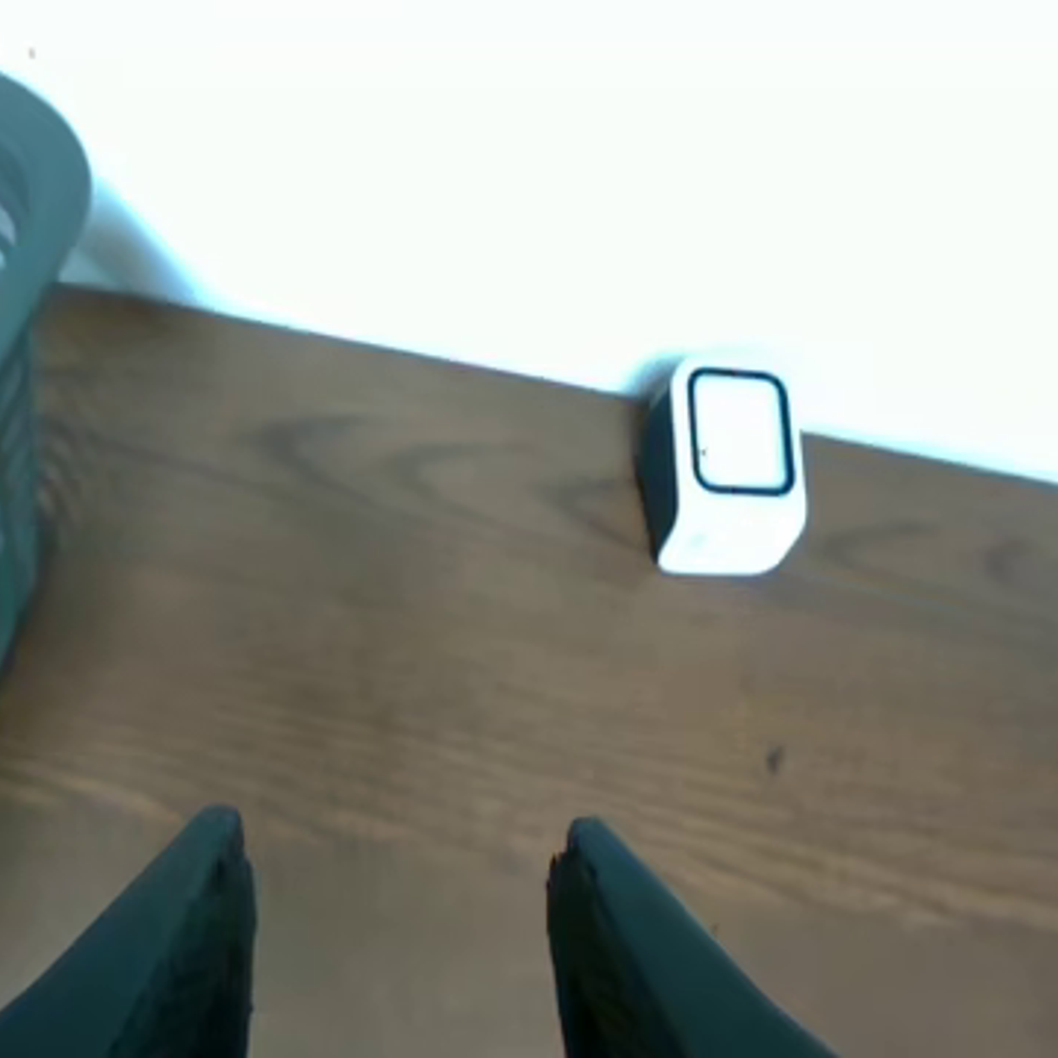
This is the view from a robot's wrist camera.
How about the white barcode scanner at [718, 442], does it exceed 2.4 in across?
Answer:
Yes.
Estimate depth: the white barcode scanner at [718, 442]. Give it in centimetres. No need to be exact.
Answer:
Approximately 61 cm.
